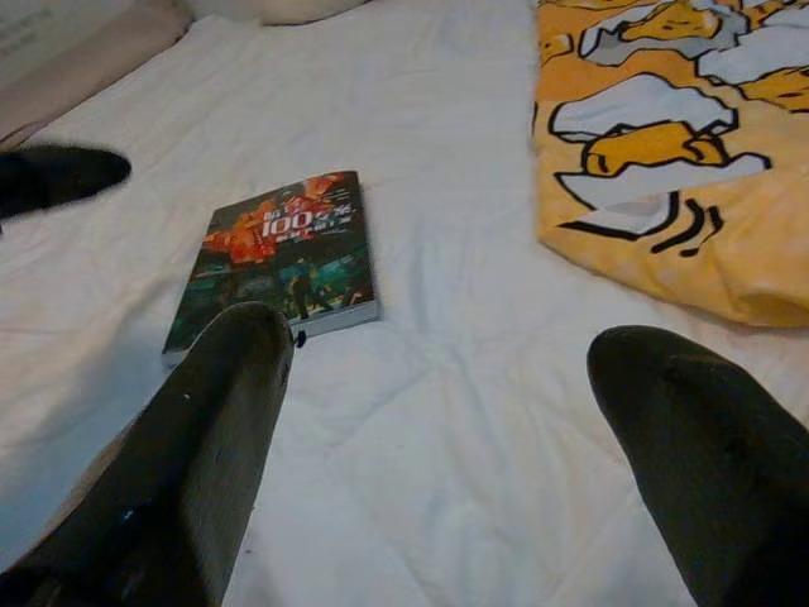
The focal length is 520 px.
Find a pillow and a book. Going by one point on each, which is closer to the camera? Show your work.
Pillow: at (63, 49), depth ≈ 88.3 cm
Book: at (287, 247), depth ≈ 39.1 cm
Compare the depths: 39.1 < 88.3
Answer: book
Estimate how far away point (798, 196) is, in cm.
26.5
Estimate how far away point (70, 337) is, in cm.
37.6
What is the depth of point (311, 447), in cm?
26.8
